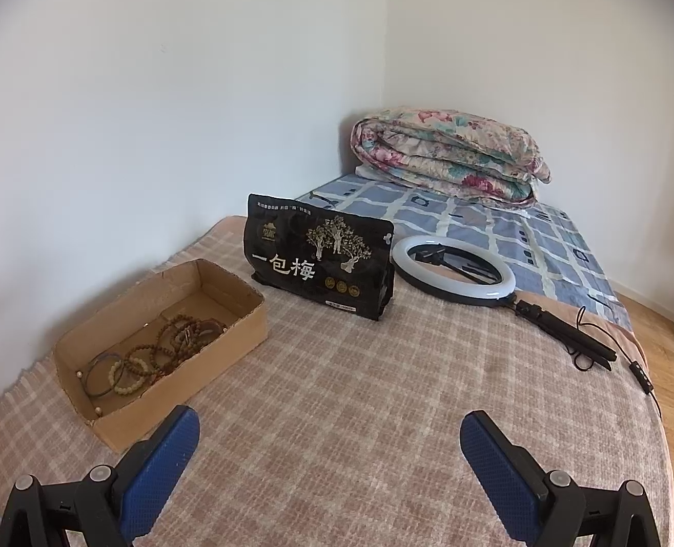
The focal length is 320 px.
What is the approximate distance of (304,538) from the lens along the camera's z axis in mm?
194

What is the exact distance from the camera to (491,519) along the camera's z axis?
202 mm

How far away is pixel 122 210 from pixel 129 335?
0.750 feet

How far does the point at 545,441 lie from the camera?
27.3 centimetres

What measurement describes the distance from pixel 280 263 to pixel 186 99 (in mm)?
394

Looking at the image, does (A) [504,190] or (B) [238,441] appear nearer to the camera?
(B) [238,441]

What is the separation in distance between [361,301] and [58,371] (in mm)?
411

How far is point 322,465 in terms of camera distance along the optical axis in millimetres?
258

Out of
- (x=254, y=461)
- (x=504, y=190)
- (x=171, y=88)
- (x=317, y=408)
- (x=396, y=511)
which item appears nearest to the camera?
(x=396, y=511)

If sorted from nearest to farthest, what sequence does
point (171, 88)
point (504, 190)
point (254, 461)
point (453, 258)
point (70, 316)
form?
point (254, 461), point (70, 316), point (171, 88), point (453, 258), point (504, 190)

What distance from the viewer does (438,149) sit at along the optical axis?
1059 millimetres

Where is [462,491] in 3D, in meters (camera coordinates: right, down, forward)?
(0.124, 0.204, 0.232)

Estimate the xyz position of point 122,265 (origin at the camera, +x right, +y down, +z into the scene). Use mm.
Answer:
(-388, -28, 480)

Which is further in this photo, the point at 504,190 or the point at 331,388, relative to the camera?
the point at 504,190

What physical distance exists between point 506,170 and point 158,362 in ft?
3.780

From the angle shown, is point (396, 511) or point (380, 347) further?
point (380, 347)

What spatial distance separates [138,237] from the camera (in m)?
0.503

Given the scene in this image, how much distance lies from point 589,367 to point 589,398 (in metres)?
0.074

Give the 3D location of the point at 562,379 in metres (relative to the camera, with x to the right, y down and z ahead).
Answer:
(0.335, 0.142, 0.356)

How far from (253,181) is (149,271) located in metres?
0.365

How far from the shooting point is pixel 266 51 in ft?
2.120

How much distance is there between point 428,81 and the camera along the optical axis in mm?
1325

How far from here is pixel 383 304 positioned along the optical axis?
1.527ft
